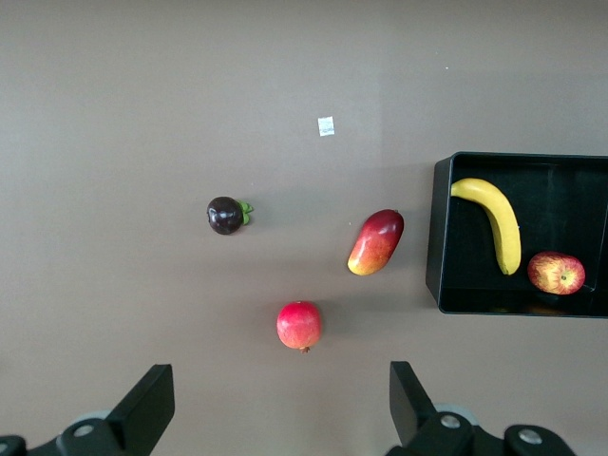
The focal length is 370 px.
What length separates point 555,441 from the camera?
94mm

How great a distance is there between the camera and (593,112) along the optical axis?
1.976ft

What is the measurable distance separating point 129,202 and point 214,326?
0.870 feet

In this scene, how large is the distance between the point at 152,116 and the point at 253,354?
455mm

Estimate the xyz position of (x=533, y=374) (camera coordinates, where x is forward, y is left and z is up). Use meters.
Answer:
(0.676, -0.419, -0.264)

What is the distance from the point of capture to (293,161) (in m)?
0.621

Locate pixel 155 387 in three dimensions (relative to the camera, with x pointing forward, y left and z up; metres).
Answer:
(0.132, 0.055, -0.056)

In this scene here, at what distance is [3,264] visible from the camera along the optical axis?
661 mm

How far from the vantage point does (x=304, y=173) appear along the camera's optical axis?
0.624m

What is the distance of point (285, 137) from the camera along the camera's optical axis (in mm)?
616

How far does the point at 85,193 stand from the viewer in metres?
0.638

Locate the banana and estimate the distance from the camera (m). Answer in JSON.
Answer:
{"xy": [500, 224], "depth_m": 0.599}

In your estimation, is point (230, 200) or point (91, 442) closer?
point (91, 442)

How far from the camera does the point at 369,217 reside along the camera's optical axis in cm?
61.8

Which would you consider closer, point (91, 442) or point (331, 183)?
point (91, 442)

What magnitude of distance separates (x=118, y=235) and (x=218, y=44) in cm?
36.8

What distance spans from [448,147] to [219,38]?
41.8cm

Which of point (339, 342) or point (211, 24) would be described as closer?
point (211, 24)
